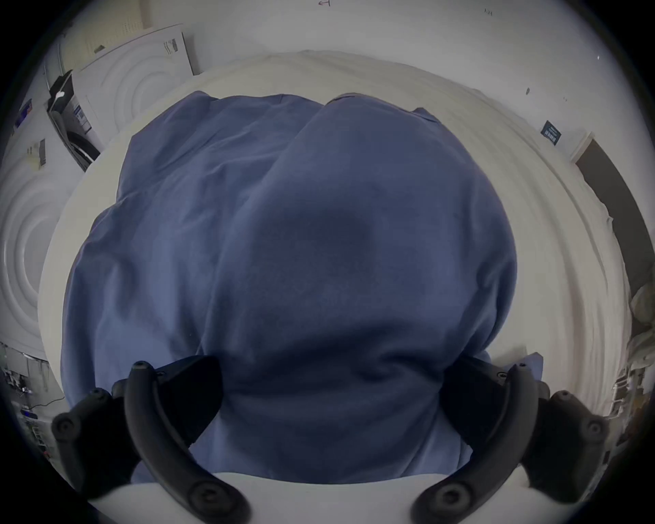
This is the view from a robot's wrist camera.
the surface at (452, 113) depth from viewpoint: 191 millimetres
